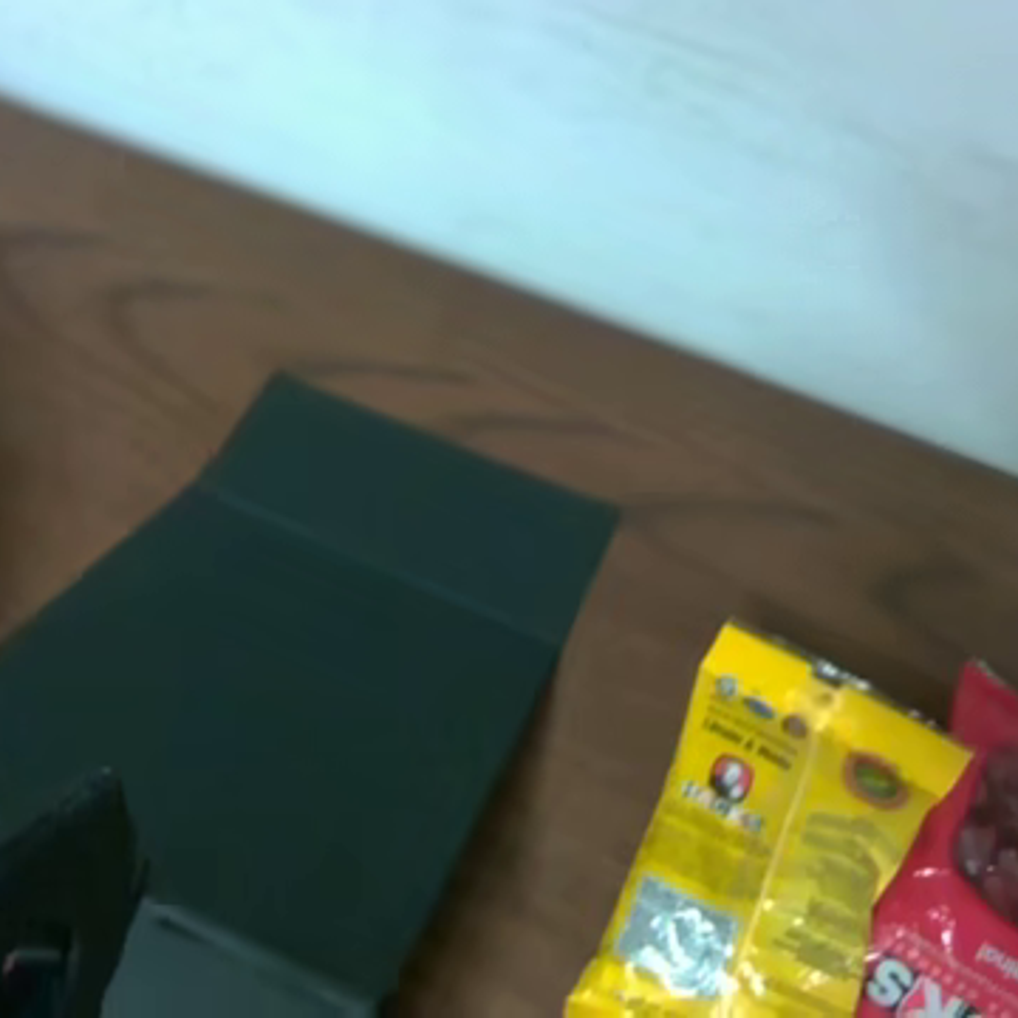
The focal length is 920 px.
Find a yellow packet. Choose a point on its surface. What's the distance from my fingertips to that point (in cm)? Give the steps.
Where the fingertips would meet: pixel (563, 841), depth ≈ 9.5 cm
Yellow packet: pixel (810, 776), depth ≈ 37.7 cm
Forward = object depth - fingertip depth = 37.7 - 9.5 = 28.2 cm
Right of the fingertips ≈ 10.1 cm
Down from the fingertips ≈ 7.7 cm
Distance = √(forward² + right² + down²) = √(28.2² + 10.1² + 7.7²) = 30.9 cm
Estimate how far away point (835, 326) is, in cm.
47.9
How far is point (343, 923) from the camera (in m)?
0.310
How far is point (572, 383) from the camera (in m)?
0.500
